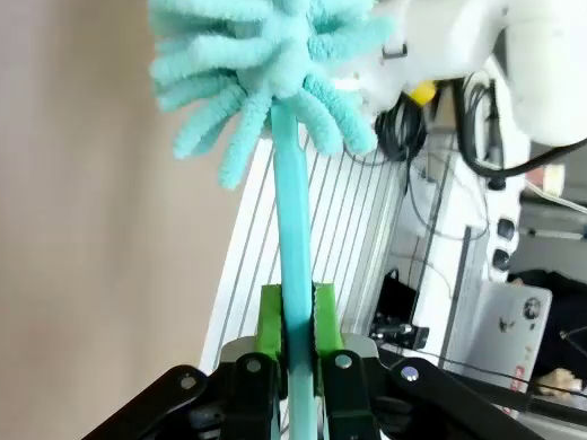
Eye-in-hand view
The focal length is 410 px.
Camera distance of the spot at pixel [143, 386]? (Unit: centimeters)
30.9 centimeters
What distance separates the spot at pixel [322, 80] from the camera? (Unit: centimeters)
11.8 centimeters
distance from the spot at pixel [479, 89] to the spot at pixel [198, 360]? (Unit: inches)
30.4 inches
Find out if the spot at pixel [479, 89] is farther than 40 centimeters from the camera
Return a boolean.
True
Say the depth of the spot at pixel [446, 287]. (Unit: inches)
31.7 inches
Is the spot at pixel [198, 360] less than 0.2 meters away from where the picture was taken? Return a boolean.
False
